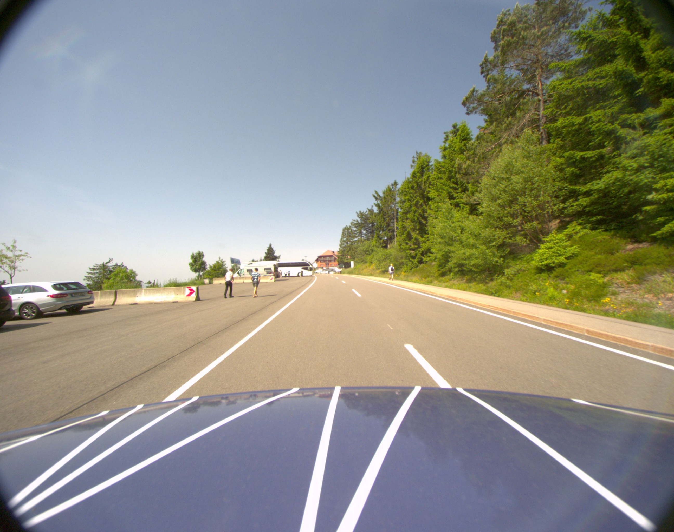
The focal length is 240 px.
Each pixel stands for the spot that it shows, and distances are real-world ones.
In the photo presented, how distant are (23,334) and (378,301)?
1216 cm

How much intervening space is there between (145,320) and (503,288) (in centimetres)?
1538

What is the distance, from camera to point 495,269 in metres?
13.3

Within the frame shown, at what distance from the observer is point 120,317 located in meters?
9.37

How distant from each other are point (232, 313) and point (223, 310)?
1020 millimetres

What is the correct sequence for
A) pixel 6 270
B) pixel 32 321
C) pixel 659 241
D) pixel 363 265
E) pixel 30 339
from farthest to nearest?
1. pixel 363 265
2. pixel 6 270
3. pixel 32 321
4. pixel 659 241
5. pixel 30 339

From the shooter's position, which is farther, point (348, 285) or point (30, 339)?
point (348, 285)

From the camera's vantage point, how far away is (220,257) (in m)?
46.9

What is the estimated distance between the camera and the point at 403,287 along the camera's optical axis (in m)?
17.6

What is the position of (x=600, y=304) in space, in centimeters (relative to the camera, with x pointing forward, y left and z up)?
(723, -802, -110)

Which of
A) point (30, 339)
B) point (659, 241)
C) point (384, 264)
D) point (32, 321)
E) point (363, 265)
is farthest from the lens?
point (363, 265)

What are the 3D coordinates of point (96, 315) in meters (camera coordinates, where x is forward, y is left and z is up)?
(10.25, 10.49, -2.02)

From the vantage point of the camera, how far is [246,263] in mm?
37092

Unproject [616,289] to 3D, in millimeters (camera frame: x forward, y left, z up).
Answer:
(7331, -8627, -649)

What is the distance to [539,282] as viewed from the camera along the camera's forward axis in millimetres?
10064

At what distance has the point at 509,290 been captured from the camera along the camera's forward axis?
11263 mm

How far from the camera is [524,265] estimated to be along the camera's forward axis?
11.5 metres

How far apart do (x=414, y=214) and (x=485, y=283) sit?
53.0 ft

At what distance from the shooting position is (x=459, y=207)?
78.0 ft

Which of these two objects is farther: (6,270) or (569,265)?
(6,270)

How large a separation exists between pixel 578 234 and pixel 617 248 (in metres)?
1.81

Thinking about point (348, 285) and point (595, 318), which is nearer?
point (595, 318)

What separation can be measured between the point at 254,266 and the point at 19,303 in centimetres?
2505
